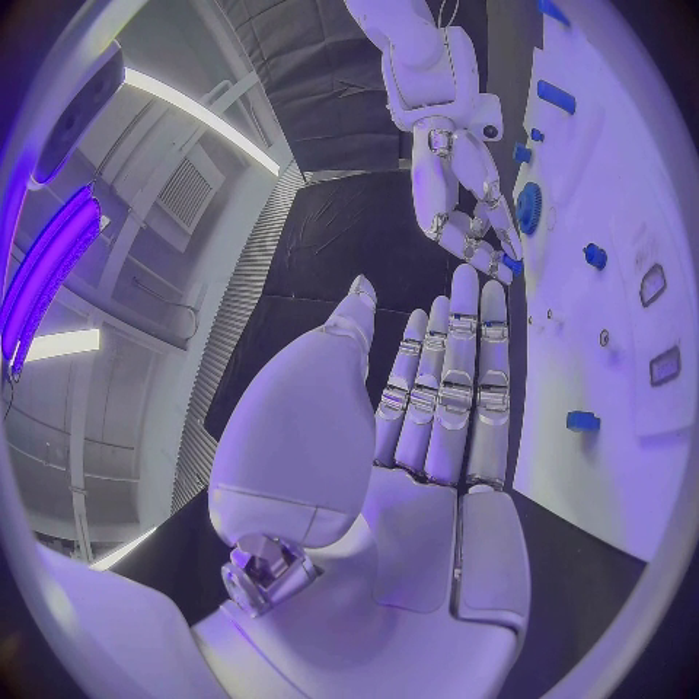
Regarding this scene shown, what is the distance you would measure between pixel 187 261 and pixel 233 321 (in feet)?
3.11

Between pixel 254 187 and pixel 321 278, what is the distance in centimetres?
155.7

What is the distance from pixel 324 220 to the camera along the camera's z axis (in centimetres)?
108.0

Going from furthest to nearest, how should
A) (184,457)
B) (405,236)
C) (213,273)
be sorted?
(213,273) → (184,457) → (405,236)

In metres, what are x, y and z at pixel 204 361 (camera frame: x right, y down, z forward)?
(-1.089, 0.057, 1.217)

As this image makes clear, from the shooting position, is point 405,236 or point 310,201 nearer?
point 405,236

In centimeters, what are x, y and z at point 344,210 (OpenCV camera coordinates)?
(-4.9, -66.1, 104.2)

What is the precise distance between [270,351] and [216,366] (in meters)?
0.55

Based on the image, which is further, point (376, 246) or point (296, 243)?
point (296, 243)

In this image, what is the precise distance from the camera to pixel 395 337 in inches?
30.06

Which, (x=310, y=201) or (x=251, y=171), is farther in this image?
(x=251, y=171)

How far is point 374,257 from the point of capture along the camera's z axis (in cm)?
88.3

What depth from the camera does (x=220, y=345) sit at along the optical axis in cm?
119.1

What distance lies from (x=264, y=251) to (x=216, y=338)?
618 mm

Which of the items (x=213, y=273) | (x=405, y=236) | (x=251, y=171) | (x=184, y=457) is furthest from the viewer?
(x=251, y=171)

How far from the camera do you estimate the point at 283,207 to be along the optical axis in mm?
1382

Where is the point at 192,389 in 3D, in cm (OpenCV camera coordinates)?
(-120.0, 22.5, 119.3)

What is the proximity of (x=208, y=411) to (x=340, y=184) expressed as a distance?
4.606 feet

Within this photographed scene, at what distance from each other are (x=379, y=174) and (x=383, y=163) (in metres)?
0.07

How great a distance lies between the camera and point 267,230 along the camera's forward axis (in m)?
1.35

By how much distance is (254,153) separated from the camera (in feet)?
4.09

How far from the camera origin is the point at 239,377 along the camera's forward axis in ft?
3.21

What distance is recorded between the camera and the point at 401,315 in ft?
2.54
